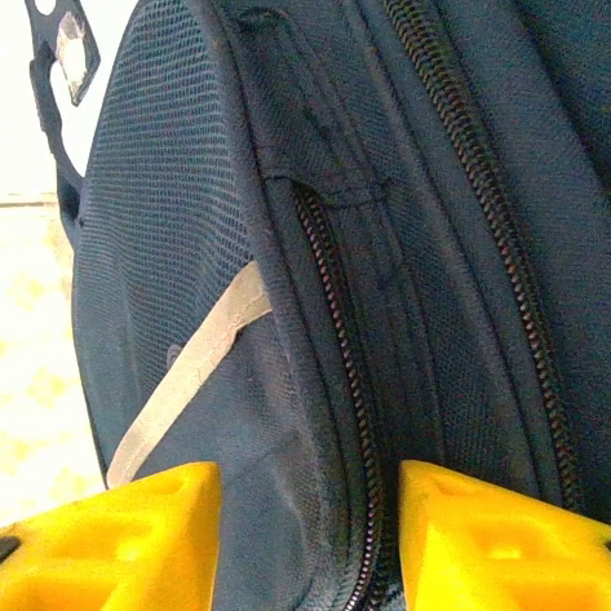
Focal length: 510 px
Query: Of left or right, which half of the picture contains the zipper track located at (428, 48)?
Result: right
Query: Tapping the zipper track located at (428, 48) on its right edge sends it which way, away from the centre or toward the centre of the image?
Result: toward the centre
